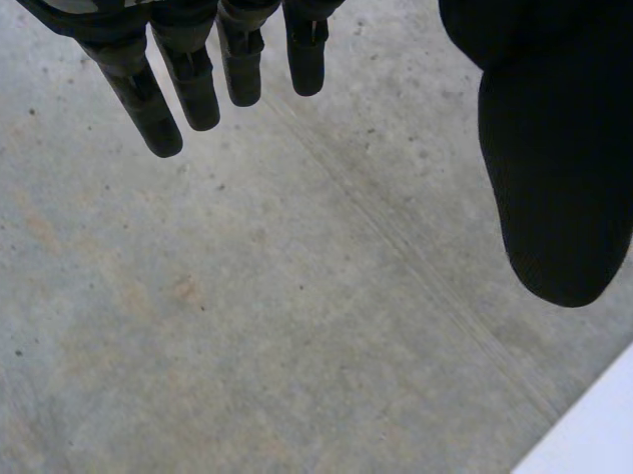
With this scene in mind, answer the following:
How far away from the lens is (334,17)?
59.9 centimetres

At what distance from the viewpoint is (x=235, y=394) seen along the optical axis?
45.8 centimetres

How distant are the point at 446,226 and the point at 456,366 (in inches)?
6.99

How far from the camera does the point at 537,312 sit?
494mm

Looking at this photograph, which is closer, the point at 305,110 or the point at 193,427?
the point at 193,427

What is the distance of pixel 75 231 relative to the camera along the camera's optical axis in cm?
50.2

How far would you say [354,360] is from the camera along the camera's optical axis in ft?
1.548

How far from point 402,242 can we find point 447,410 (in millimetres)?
210

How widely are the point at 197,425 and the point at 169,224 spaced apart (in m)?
0.247

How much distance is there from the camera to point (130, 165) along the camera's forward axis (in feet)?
1.729

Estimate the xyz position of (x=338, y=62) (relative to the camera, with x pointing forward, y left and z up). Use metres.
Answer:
(0.579, -0.032, 0.258)

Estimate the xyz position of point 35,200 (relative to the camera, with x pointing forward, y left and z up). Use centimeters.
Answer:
(51.0, 36.6, 4.8)

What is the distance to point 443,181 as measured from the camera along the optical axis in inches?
21.08

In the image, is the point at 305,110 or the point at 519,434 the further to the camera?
the point at 305,110

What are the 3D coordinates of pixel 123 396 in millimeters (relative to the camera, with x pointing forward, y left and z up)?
(454, 224, -186)

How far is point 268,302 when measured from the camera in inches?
19.16

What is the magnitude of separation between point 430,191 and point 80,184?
465mm

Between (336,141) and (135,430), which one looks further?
(336,141)

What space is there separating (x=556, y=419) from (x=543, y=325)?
110 mm

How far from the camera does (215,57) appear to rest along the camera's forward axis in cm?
57.2

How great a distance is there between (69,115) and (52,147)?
51 mm
